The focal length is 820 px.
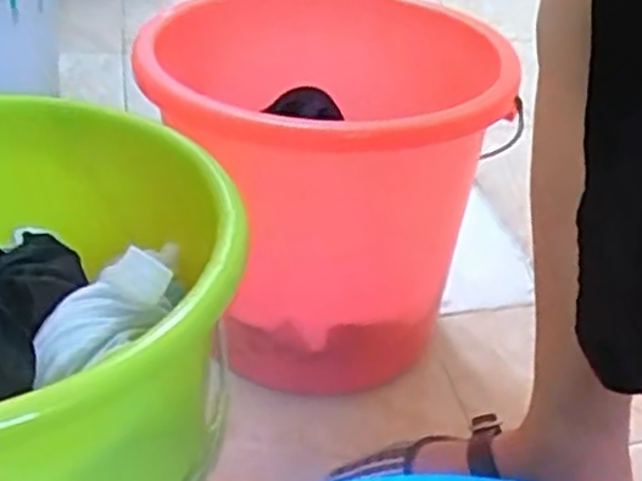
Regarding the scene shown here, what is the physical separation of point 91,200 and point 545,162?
0.295m

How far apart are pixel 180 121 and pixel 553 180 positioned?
26.6cm

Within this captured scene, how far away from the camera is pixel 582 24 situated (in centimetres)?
46.5

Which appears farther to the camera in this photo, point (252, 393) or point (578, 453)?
point (252, 393)

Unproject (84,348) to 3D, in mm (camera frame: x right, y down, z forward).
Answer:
(-131, 60, 465)

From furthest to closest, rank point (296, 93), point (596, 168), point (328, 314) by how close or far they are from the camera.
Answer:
point (296, 93) > point (328, 314) > point (596, 168)

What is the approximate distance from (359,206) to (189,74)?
269 mm

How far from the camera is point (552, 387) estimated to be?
1.940ft

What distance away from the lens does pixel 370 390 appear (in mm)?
772

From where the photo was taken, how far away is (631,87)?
1.382 ft

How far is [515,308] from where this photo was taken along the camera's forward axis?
0.897 metres

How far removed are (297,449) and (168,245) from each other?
0.270 m

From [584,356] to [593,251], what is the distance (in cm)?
8.8

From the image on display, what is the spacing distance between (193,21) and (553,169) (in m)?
0.361

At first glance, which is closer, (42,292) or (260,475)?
(42,292)

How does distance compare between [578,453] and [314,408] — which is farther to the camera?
[314,408]

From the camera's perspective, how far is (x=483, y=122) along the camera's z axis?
62.0cm

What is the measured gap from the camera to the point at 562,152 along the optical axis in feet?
1.628

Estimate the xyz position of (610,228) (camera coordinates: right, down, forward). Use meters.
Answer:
(0.168, -0.007, 0.468)

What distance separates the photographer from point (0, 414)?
35.2cm

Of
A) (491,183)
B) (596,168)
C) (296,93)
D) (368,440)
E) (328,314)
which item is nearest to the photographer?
(596,168)

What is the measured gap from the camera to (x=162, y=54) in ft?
2.453

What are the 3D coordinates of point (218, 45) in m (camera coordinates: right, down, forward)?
(-0.093, -0.178, 0.769)
